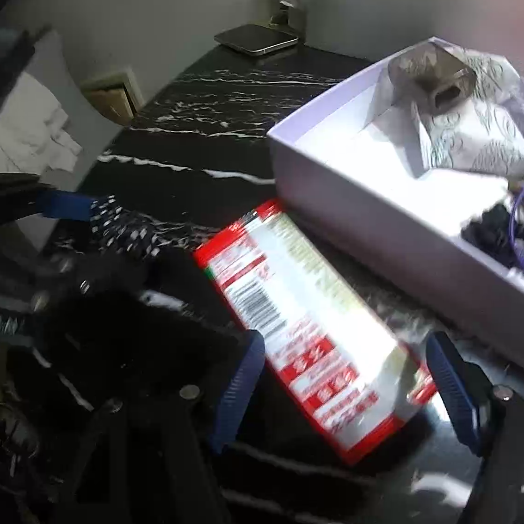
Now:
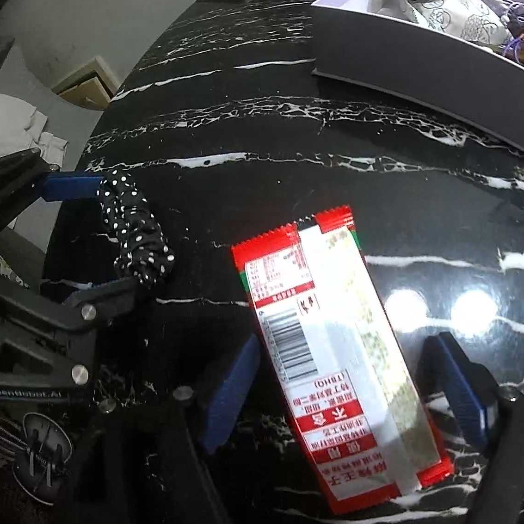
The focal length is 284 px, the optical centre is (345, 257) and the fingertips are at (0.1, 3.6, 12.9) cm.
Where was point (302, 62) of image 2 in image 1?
[270, 183]
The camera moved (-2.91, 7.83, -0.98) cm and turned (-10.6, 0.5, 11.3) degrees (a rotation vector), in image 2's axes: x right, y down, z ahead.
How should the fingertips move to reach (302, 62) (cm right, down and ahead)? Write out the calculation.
Same point in image 1: (270, 183)
Lens distortion: too large to triangulate
Depth by eye ~ 17.7 cm
Right of the camera ~ -3.2 cm
Down from the camera ~ -14.9 cm
From the fingertips = (right, down, depth) - fingertips = (-3.2, -14.9, 17.7) - (0.1, 3.6, 12.9) = (-3.3, -18.5, 4.8) cm
Is that point where the fingertips would close? no
